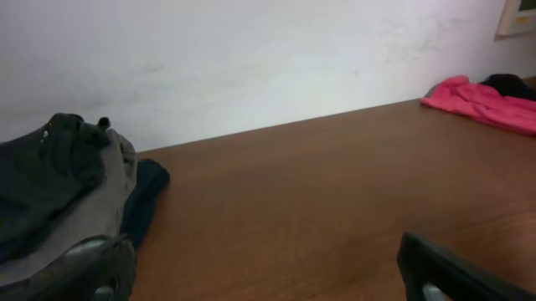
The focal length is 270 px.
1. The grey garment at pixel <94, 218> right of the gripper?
Nope
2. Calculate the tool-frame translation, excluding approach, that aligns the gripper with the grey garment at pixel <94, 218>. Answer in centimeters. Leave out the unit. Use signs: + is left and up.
[19.2, -12.6]
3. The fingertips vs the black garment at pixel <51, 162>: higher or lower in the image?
Lower
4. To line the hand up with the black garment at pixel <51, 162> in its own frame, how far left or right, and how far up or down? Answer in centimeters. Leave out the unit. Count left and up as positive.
[25.9, -8.1]
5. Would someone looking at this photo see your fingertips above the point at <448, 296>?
Yep
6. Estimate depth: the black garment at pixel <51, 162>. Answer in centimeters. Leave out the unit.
32.0
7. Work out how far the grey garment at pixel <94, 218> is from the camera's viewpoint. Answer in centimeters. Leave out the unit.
29.7
